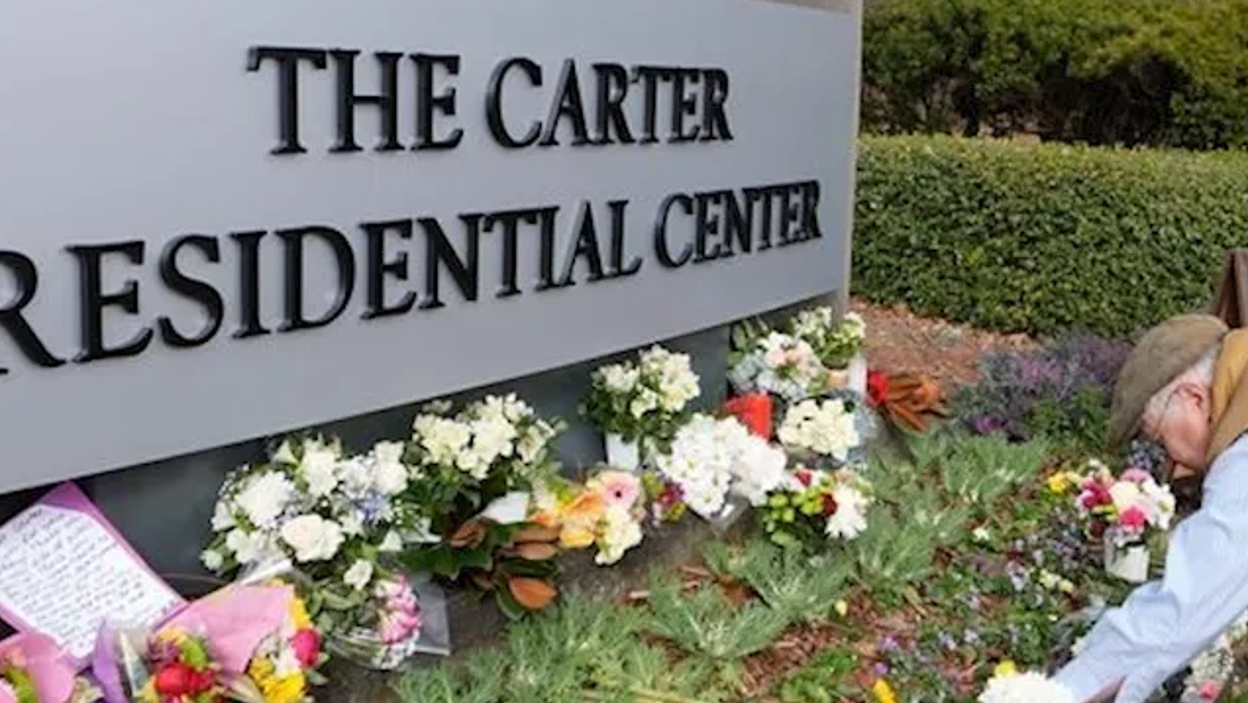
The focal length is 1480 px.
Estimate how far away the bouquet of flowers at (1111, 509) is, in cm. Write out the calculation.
Edges: (1047, 487), (1175, 498)
Actual size ≈ 37.3 cm
Size in the image = √((1175 − 1047)² + (498 − 487)²) = 128 px
Depth = focal length × actual size / size in the image = 1480 × 37.3 / 128 = 431.3 cm
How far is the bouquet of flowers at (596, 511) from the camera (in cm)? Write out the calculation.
Edges: (532, 517), (645, 517)
Actual size ≈ 28.2 cm
Size in the image = 645 − 532 = 113 px
Depth = focal length × actual size / size in the image = 1480 × 28.2 / 113 = 369.3 cm
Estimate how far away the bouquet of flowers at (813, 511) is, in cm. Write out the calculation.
Edges: (754, 506), (871, 506)
Actual size ≈ 33.7 cm
Size in the image = 871 − 754 = 117 px
Depth = focal length × actual size / size in the image = 1480 × 33.7 / 117 = 426.3 cm
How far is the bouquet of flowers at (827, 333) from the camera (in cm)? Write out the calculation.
Edges: (788, 329), (866, 329)
Actual size ≈ 28.0 cm
Size in the image = 866 − 788 = 78 px
Depth = focal length × actual size / size in the image = 1480 × 28.0 / 78 = 531.3 cm
